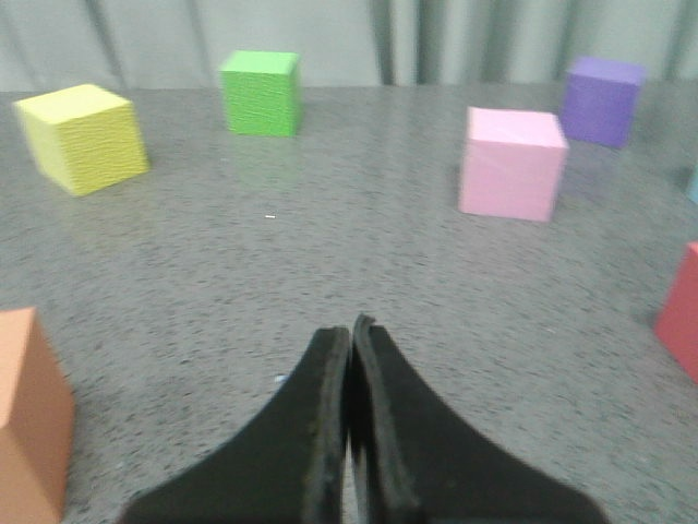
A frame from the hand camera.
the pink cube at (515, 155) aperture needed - 7 cm.
